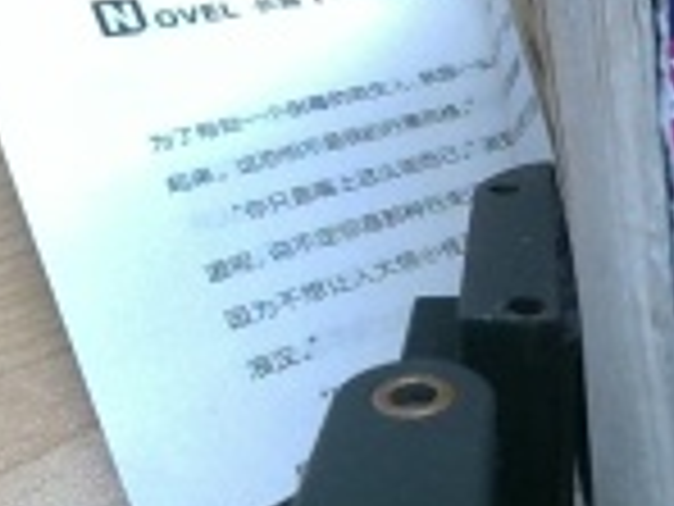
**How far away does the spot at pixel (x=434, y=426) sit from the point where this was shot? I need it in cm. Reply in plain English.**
The spot at pixel (x=434, y=426) sits about 7.1 cm away.

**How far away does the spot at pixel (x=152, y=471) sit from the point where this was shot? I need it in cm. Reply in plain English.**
The spot at pixel (x=152, y=471) sits about 11.9 cm away.

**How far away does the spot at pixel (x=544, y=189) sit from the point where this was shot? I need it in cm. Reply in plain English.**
The spot at pixel (x=544, y=189) sits about 10.3 cm away.

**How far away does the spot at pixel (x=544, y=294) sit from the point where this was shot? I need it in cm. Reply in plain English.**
The spot at pixel (x=544, y=294) sits about 8.1 cm away.

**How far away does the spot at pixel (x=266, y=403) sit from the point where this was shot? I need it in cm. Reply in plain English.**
The spot at pixel (x=266, y=403) sits about 12.3 cm away.

